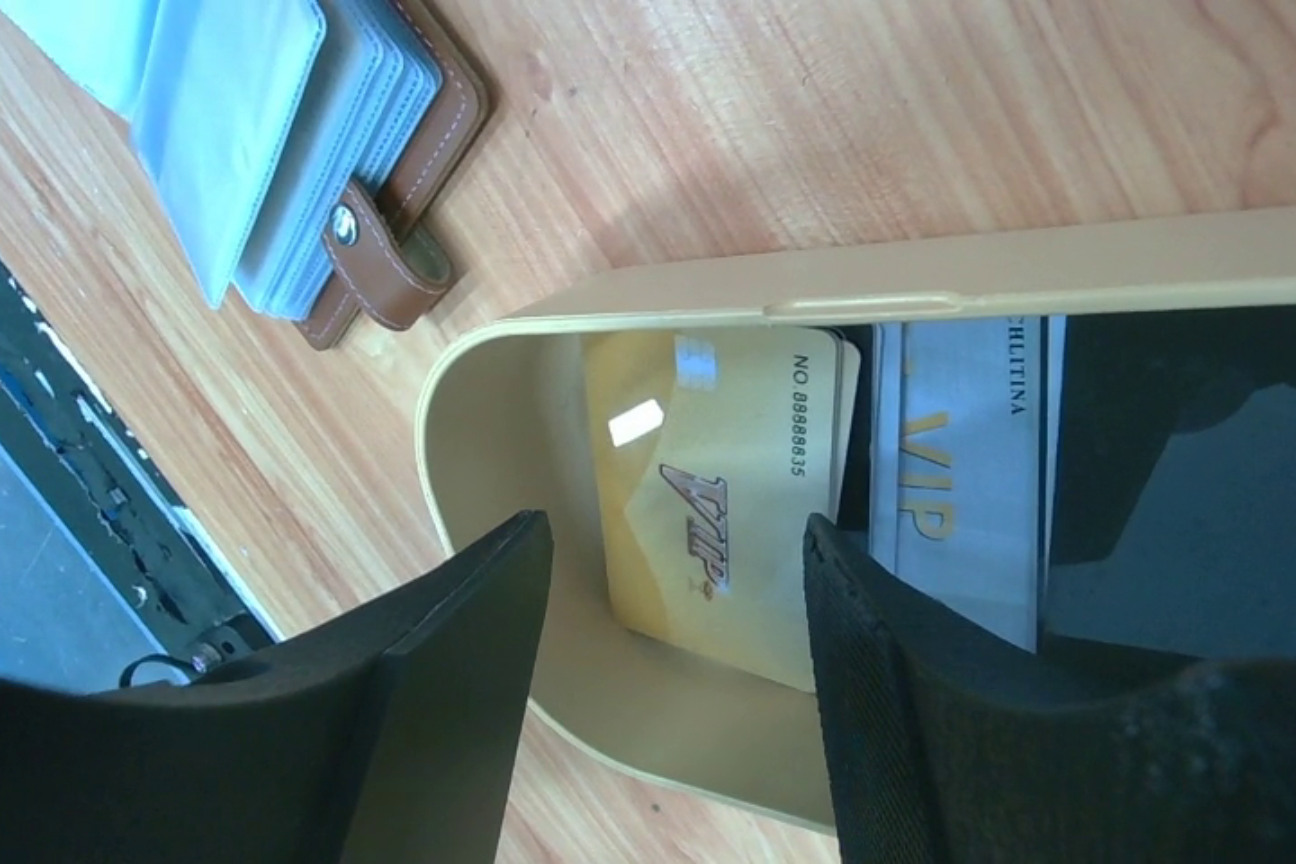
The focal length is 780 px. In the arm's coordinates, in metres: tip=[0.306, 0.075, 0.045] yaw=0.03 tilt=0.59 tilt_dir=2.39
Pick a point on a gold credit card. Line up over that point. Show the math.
Gold credit card: at (715, 404)
Where the gripper would land: (700, 495)
Offset right in the picture ≈ 0.004 m
Offset up in the picture ≈ 0.022 m
Picture right, in the arm's axes = (cos(yaw), sin(yaw)) = (cos(0.03), sin(0.03)) = (1.000, 0.030)
Picture up, in the arm's axes = (-sin(yaw), cos(yaw)) = (-0.030, 1.000)
Move = offset right × picture right + offset up × picture up = 0.004 × (1.000, 0.030) + 0.022 × (-0.030, 1.000) = (0.003, 0.022) m
Target = tip + move = (0.306, 0.075) + (0.003, 0.022) = (0.309, 0.097) m
Length of the move = √(0.003² + 0.022²) = 0.022 m
Lined up before the move (within 0.02 m)? 0.022 ≥ 0.02, so no
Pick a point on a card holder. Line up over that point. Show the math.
Card holder: at (391, 269)
Where the gripper would land: (700, 495)
Offset right in the picture ≈ -0.079 m
Offset up in the picture ≈ 0.038 m
Picture right, in the arm's axes = (cos(yaw), sin(yaw)) = (cos(0.03), sin(0.03)) = (1.000, 0.030)
Picture up, in the arm's axes = (-sin(yaw), cos(yaw)) = (-0.030, 1.000)
Move = offset right × picture right + offset up × picture up = -0.079 × (1.000, 0.030) + 0.038 × (-0.030, 1.000) = (-0.080, 0.036) m
Target = tip + move = (0.306, 0.075) + (-0.080, 0.036) = (0.226, 0.111) m
Length of the move = √((-0.080)² + 0.036²) = 0.088 m
Lined up before the move (within 0.02 m)? 0.088 ≥ 0.02, so no
